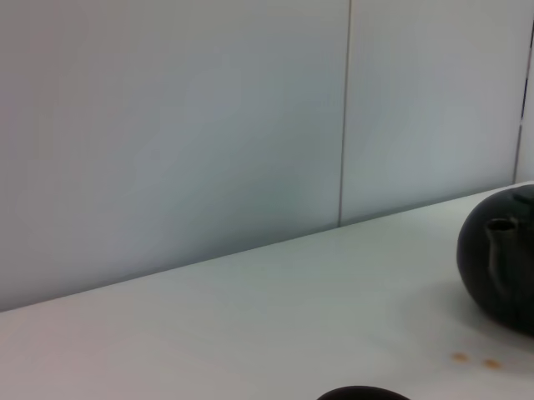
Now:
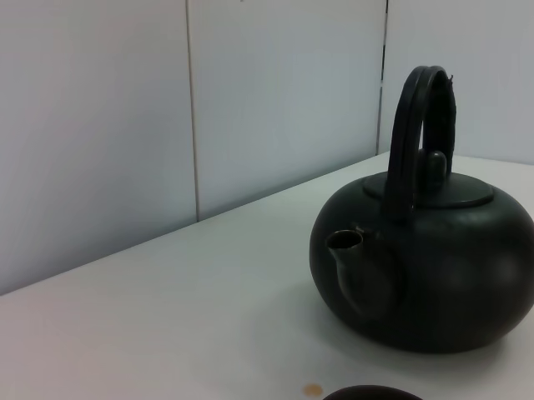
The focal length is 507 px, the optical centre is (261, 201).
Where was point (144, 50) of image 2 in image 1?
[313, 77]
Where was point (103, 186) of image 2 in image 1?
[269, 187]
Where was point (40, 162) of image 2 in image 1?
[228, 163]
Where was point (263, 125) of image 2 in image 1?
[405, 146]
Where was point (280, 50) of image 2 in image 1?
[426, 79]
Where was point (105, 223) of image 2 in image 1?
[268, 219]
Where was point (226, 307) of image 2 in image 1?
[376, 292]
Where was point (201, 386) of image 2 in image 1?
[362, 342]
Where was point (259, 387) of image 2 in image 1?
[412, 349]
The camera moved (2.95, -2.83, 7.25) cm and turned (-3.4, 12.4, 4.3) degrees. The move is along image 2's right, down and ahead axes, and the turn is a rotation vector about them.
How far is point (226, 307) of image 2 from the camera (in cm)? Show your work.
Same point in image 1: (376, 292)
Lens distortion: small
Corrected for the turn = (376, 292) rotated by (3.4, -12.4, -4.3) degrees = (269, 255)
Parallax in y = 255 − 307 = -52 px
Pixels from centre = 255 − 201 = 54 px
Depth = (focal length × move down − pixels from centre × move ahead) / parallax = (507 × (-2.83) − 54 × 7.25) / (-52) = (-1434.81 − 391.5) / (-52) = -1826.31 / (-52) = 35.1 cm
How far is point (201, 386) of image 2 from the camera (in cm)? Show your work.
Same point in image 1: (362, 342)
Lens distortion: small
Corrected for the turn = (362, 342) rotated by (3.4, -12.4, -4.3) degrees = (259, 304)
Parallax in y = 304 − 386 = -82 px
Pixels from centre = 304 − 201 = 103 px
Depth = (focal length × move down − pixels from centre × move ahead) / parallax = (507 × (-2.83) − 103 × 7.25) / (-82) = (-1434.81 − 746.75) / (-82) = -2181.56 / (-82) = 26.6 cm
